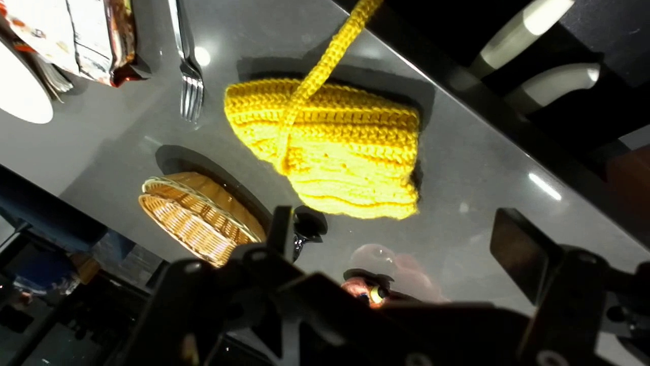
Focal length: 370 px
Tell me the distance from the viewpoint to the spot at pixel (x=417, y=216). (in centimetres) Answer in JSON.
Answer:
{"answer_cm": 43.9}
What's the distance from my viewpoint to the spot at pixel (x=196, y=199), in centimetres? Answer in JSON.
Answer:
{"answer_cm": 50.2}
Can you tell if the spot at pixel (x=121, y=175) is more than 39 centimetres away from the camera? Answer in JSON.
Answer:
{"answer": true}
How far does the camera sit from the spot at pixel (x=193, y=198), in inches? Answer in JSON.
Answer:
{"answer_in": 19.9}
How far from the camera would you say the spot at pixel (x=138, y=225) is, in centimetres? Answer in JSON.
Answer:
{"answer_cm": 92.0}
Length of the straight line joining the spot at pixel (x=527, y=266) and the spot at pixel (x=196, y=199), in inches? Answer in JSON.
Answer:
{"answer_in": 17.4}
